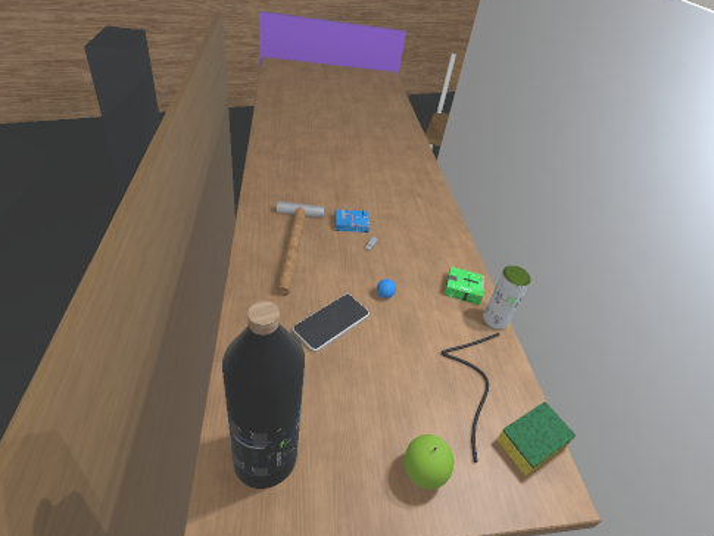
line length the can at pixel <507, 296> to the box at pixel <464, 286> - 12.0 centimetres
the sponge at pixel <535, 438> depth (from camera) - 69.0 centimetres
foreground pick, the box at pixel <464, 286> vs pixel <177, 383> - The box at pixel <464, 286>
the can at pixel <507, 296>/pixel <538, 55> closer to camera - The can at pixel <507, 296>
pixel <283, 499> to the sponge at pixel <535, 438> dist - 38.1 centimetres
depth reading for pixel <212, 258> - 169.9 centimetres
